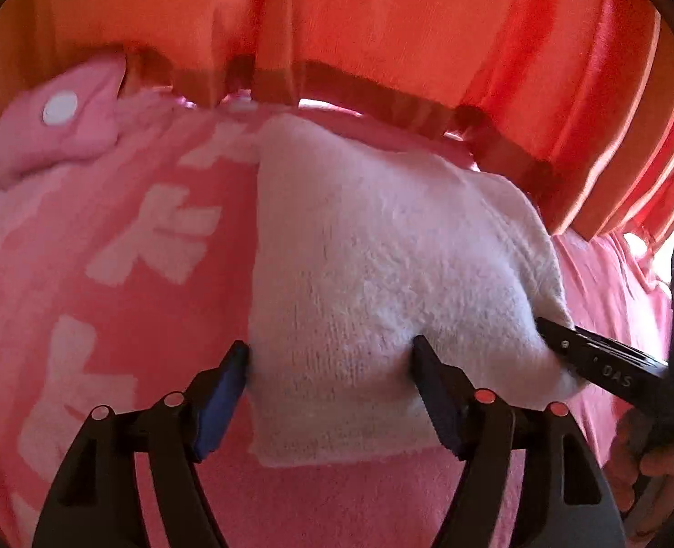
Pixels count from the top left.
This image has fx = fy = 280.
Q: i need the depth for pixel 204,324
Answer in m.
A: 0.151 meters
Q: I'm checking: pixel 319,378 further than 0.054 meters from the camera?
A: Yes
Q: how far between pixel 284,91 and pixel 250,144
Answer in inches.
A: 4.1 inches
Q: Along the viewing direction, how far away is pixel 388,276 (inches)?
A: 5.1 inches
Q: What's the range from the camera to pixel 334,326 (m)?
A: 0.111 meters
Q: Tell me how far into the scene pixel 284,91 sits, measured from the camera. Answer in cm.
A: 30.6 centimeters
